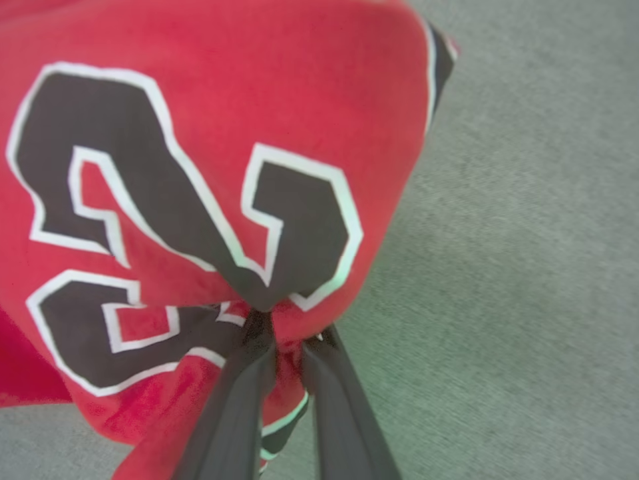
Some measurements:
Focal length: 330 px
**Along the viewing direction, how far away is the point at (69, 445), in inches?**
~5.2 inches

**Along the viewing direction, how far away is the point at (628, 400), in inches?**
~5.9 inches

**Along the viewing direction, how far away is the point at (603, 89), in inches?**
~6.4 inches

